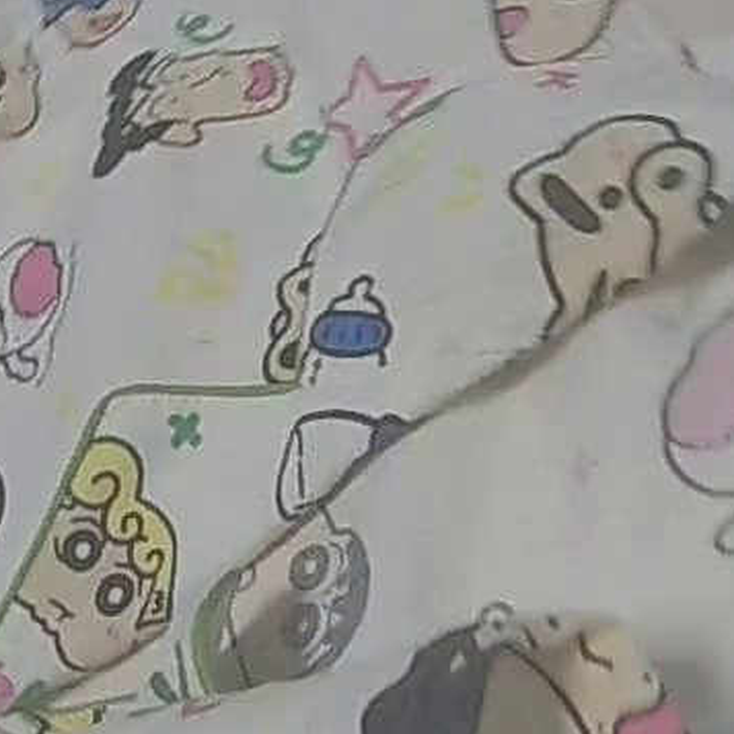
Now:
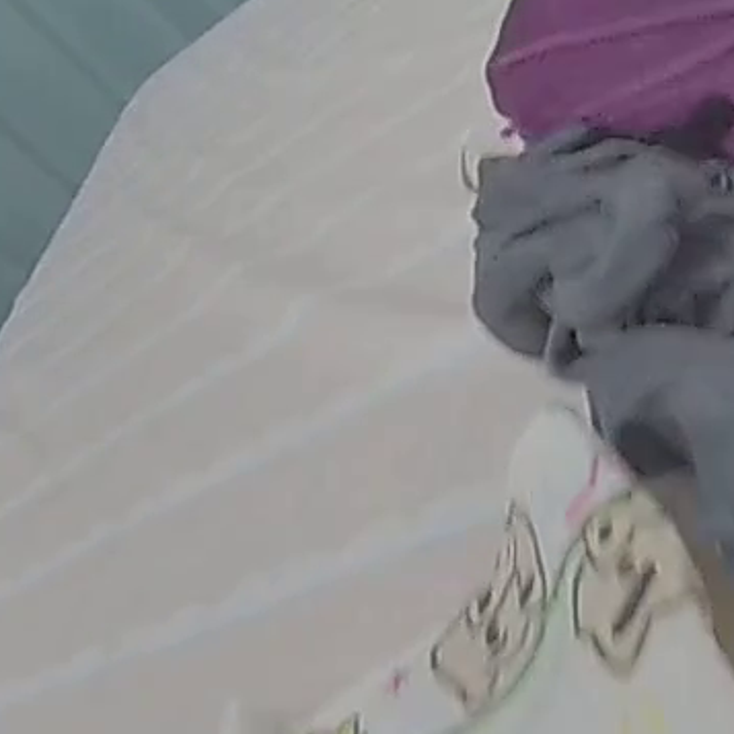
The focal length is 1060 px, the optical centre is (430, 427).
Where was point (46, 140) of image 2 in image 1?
out of view
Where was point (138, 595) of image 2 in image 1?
out of view
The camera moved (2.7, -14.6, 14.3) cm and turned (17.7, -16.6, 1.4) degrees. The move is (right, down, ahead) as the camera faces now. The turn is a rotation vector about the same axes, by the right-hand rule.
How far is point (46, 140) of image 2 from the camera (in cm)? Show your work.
In image 1: out of view, so can't triangulate
Depth ≈ 165.0 cm
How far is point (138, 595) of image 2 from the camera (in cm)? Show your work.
In image 1: out of view, so can't triangulate
Depth ≈ 39.6 cm
